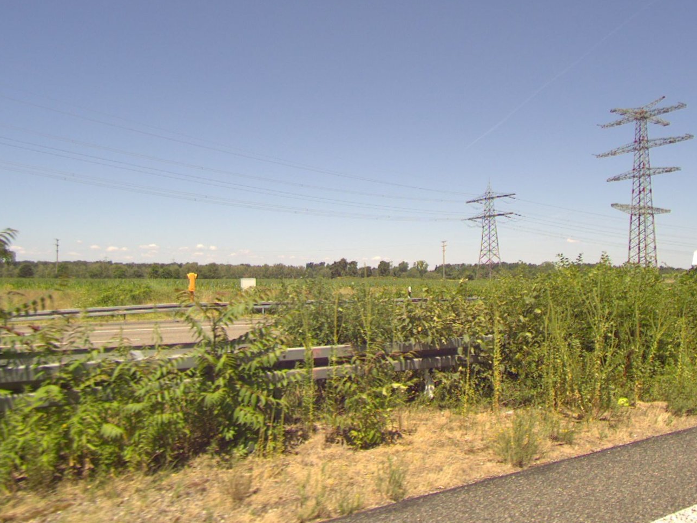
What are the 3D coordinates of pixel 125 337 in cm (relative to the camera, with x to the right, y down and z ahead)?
(-175, 57, 415)

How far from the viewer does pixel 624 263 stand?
8.50 metres

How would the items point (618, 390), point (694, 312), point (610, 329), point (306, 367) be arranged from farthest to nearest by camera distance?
point (694, 312) > point (610, 329) > point (618, 390) > point (306, 367)

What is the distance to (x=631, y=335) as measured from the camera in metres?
6.47

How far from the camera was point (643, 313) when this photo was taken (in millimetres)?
6586

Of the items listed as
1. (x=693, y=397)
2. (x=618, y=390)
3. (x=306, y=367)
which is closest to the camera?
(x=306, y=367)

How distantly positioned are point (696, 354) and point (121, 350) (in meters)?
7.01

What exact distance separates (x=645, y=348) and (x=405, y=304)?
124 inches

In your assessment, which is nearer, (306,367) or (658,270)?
(306,367)

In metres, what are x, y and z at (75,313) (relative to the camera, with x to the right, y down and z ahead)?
(-1.91, 0.35, 3.69)

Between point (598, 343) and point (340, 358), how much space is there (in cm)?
334

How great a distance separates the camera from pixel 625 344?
5.86 m

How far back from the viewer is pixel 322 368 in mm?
4940

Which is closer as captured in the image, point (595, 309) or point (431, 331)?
point (431, 331)

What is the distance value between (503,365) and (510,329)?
41 centimetres

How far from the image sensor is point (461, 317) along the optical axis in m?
6.26

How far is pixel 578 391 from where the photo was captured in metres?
5.20

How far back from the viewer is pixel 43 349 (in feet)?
11.9

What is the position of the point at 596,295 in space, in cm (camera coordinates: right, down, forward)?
(275, 36, 598)

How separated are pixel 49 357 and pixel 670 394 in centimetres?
621

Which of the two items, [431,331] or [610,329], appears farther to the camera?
[610,329]

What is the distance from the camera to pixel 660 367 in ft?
21.0

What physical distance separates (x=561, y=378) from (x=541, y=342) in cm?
43
